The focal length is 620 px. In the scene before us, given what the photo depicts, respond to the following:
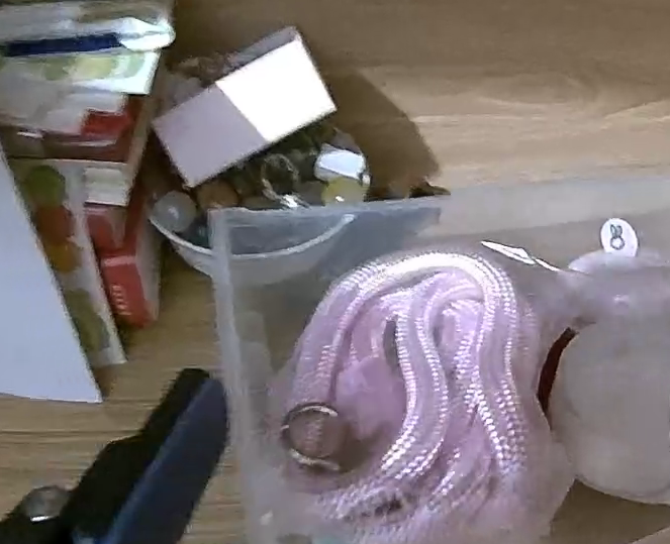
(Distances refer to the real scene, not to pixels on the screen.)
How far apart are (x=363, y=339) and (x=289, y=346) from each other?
0.08m

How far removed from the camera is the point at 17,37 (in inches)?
7.53

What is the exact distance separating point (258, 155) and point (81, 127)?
3.92 inches

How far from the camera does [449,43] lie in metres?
0.31

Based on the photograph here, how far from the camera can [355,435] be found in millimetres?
165

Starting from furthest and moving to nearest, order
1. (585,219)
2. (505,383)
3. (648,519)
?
(585,219), (648,519), (505,383)

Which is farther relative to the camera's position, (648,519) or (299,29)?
(299,29)

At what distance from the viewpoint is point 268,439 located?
0.542 ft

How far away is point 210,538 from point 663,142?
36.9cm

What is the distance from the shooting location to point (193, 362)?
0.907 ft

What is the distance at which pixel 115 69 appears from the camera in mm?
192

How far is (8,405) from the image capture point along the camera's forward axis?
254 mm

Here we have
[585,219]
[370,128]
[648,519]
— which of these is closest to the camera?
[648,519]

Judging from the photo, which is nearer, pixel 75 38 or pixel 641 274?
pixel 75 38

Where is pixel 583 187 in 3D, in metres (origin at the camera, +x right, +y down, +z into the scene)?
(0.110, -0.037, 0.258)

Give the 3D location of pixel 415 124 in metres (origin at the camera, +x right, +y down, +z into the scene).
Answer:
(0.045, -0.084, 0.343)

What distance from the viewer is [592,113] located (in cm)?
35.2

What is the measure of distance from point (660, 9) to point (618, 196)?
0.14 m

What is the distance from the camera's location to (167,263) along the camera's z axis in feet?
1.02

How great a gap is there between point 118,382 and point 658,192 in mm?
273

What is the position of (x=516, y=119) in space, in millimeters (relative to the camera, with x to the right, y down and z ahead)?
(107, -91, 349)

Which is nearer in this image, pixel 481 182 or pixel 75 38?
pixel 75 38

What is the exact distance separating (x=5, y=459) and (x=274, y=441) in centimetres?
15.3
